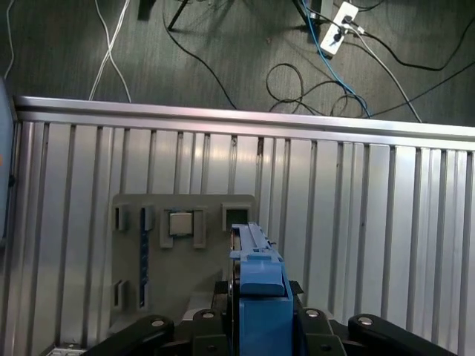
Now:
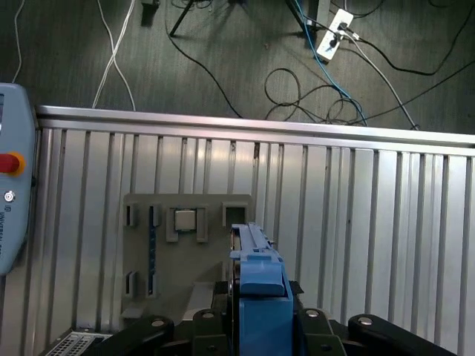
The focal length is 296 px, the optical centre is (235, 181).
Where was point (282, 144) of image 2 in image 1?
[288, 140]
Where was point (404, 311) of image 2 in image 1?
[423, 321]
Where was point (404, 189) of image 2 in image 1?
[423, 188]
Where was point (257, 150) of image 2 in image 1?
[261, 145]
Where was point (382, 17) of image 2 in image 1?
[388, 10]
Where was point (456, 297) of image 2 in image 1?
out of view
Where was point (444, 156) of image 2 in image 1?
[468, 152]
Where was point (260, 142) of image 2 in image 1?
[264, 137]
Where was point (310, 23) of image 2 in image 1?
[314, 16]
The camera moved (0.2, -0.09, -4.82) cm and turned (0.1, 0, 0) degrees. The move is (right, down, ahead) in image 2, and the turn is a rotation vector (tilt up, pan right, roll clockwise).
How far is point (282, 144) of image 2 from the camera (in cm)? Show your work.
Match in image 1: (288, 140)
Lens distortion: small
Without the rotation = (288, 140) rotated by (-0.1, 0, 0) degrees = (288, 141)
Shift in x = 288 − 282 = 6 px, too small to triangulate
Depth by eye ≈ 49.4 cm
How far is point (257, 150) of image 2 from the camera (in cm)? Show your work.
Match in image 1: (261, 145)
Lens distortion: small
Without the rotation = (261, 145) rotated by (-0.1, 0, 0) degrees = (261, 146)
Shift in x = 261 − 257 = 4 px, too small to triangulate
Depth by eye ≈ 49.2 cm
